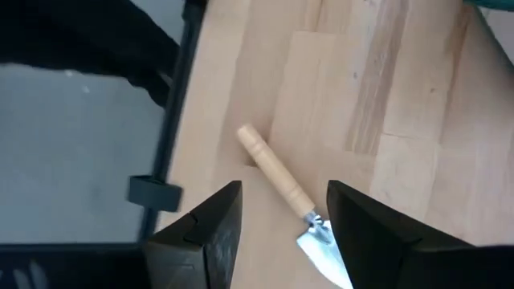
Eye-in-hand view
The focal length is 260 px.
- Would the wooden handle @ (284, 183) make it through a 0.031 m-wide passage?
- yes
